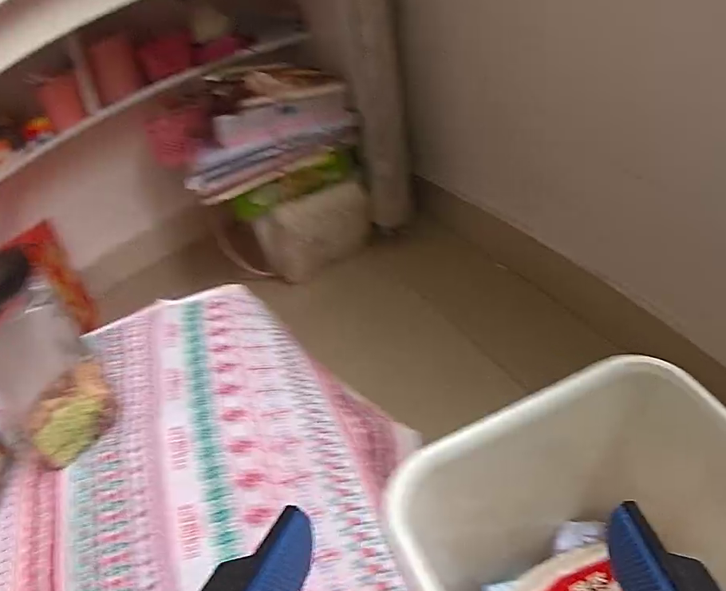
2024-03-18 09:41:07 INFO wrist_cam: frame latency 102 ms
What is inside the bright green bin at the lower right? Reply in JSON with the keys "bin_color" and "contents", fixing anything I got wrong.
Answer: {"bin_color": "off-white, not bright green", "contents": "something red and white, and some pale items"}
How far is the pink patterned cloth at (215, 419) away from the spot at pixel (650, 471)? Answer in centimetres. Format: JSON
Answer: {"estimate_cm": 33.9}
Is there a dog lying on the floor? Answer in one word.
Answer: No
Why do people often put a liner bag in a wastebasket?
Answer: A liner keeps the wastebasket clean and makes the rubbish easy to lift out.
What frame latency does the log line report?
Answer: The log line reports a frame latency of 102 ms.
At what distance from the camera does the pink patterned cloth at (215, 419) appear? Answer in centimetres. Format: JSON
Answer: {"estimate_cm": 34.4}
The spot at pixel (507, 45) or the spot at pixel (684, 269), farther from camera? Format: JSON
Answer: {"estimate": "spot at pixel (507, 45)"}
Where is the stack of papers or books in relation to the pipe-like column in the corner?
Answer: Next to it, on the left
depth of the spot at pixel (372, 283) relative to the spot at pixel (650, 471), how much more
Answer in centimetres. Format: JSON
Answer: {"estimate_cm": 60.1}
